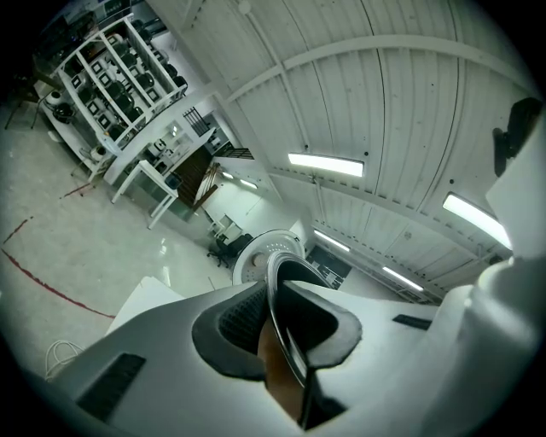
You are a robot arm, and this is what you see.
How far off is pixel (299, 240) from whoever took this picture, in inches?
16.8 inches
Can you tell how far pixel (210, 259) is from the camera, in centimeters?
272.0 centimeters
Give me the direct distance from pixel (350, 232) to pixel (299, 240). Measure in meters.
3.497 meters
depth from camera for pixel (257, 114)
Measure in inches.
85.3 inches
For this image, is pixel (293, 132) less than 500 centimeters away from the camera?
yes
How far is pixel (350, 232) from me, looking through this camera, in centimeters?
325.6 centimeters
